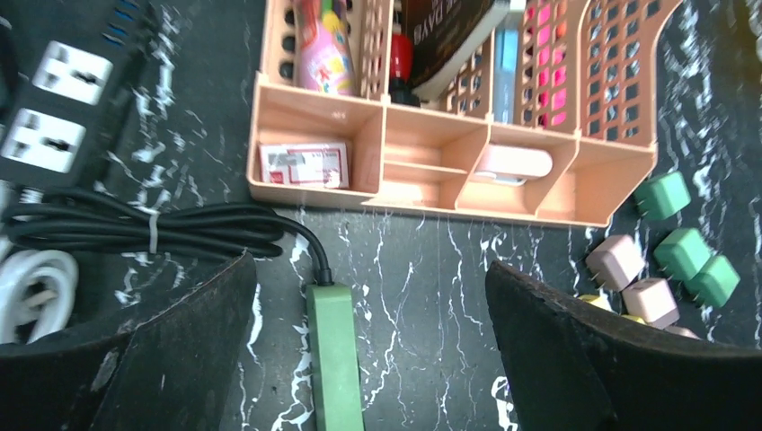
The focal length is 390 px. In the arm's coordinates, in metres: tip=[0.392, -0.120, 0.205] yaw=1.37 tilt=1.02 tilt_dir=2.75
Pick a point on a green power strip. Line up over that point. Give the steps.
Green power strip: pixel (335, 360)
Going straight down, the gripper lands at: (305, 263)
Gap right in the image ≈ 0.017 m
Gap up in the image ≈ -0.070 m
Image right, in the arm's axes = (cos(yaw), sin(yaw)) = (cos(1.37), sin(1.37)) = (0.199, 0.980)
Image up, in the arm's axes = (-sin(yaw), cos(yaw)) = (-0.980, 0.199)
Move = gap right * image right + gap up * image up = 0.017 * (0.199, 0.980) + (-0.070) * (-0.980, 0.199) = (0.072, 0.003) m
New position = tip + move = (0.392, -0.120) + (0.072, 0.003) = (0.464, -0.117) m
Length of the move = sqrt(0.072^2 + 0.003^2) = 0.072 m
Lined up before moving (within 0.02 m)? 0.072 >= 0.02, so no
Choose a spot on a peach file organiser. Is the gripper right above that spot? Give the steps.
Peach file organiser: pixel (450, 211)
Going straight down, the gripper lands at: (305, 263)
Gap right in the image ≈ 0.111 m
Gap up in the image ≈ 0.043 m
Image right, in the arm's axes = (cos(yaw), sin(yaw)) = (cos(1.37), sin(1.37)) = (0.199, 0.980)
Image up, in the arm's axes = (-sin(yaw), cos(yaw)) = (-0.980, 0.199)
Move = gap right * image right + gap up * image up = 0.111 * (0.199, 0.980) + 0.043 * (-0.980, 0.199) = (-0.020, 0.117) m
New position = tip + move = (0.392, -0.120) + (-0.020, 0.117) = (0.372, -0.003) m
Length of the move = sqrt((-0.020)^2 + 0.117^2) = 0.119 m
Lined up (within 0.02 m)? 0.119 >= 0.02, so no
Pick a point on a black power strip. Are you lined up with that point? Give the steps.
Black power strip: pixel (55, 100)
Going straight down, the gripper lands at: (305, 263)
Gap right in the image ≈ -0.170 m
Gap up in the image ≈ 0.104 m
Image right, in the arm's axes = (cos(yaw), sin(yaw)) = (cos(1.37), sin(1.37)) = (0.199, 0.980)
Image up, in the arm's axes = (-sin(yaw), cos(yaw)) = (-0.980, 0.199)
Move = gap right * image right + gap up * image up = -0.170 * (0.199, 0.980) + 0.104 * (-0.980, 0.199) = (-0.136, -0.146) m
New position = tip + move = (0.392, -0.120) + (-0.136, -0.146) = (0.256, -0.266) m
Length of the move = sqrt((-0.136)^2 + (-0.146)^2) = 0.200 m
Lined up (within 0.02 m)? 0.200 >= 0.02, so no
